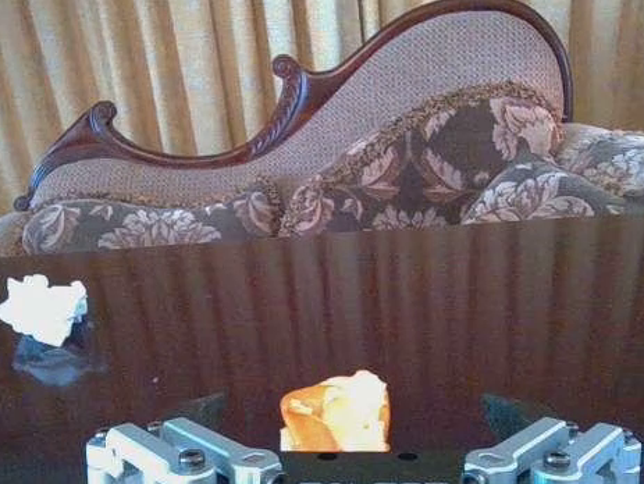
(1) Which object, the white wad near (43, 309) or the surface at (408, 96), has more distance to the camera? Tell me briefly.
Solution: The farther one is the surface at (408, 96).
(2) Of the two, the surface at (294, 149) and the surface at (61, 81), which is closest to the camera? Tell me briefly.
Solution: The nearer one is the surface at (294, 149).
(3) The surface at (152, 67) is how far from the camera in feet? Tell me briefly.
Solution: Depth: 6.9 ft.
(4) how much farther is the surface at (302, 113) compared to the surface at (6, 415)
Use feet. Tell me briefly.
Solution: The surface at (302, 113) is farther by 4.4 ft.
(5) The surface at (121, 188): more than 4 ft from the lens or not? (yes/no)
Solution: yes
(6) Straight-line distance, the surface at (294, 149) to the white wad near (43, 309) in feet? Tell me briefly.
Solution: About 4.3 ft.
